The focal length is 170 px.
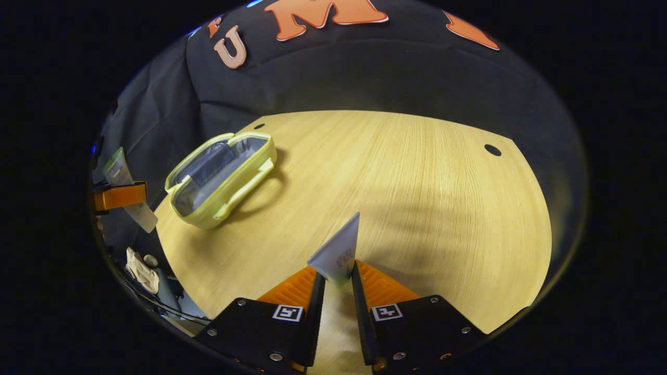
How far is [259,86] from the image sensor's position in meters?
0.53

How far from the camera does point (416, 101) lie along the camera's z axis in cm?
39.2

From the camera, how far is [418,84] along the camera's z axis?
33.2 centimetres

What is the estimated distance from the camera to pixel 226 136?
0.47 metres

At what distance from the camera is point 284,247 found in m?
0.24

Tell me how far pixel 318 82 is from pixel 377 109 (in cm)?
23.1

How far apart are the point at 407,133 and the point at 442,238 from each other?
31.8cm

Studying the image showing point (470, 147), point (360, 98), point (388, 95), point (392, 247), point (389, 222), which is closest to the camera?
point (392, 247)

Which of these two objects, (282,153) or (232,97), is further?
(232,97)

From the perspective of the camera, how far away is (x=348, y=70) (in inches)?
14.87

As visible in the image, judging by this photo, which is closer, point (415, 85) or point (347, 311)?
point (347, 311)

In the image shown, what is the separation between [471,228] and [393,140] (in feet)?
0.94

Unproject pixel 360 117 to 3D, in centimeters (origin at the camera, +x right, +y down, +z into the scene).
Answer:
(8.4, -27.5, 49.6)

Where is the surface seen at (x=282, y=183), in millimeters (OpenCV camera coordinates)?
(-113, -21, 350)

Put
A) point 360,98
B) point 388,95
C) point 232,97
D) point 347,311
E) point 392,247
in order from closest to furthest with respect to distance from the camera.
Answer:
1. point 347,311
2. point 392,247
3. point 388,95
4. point 360,98
5. point 232,97

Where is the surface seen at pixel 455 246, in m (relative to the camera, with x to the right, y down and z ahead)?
(0.175, 0.088, 0.185)

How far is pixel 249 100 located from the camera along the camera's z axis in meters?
0.63

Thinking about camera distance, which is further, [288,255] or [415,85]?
[415,85]

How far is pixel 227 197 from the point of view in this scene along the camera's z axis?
0.27 m

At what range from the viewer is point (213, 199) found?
23.9cm

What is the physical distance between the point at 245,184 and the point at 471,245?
16.38 inches

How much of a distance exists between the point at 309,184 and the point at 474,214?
1.039 ft

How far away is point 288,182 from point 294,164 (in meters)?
0.07
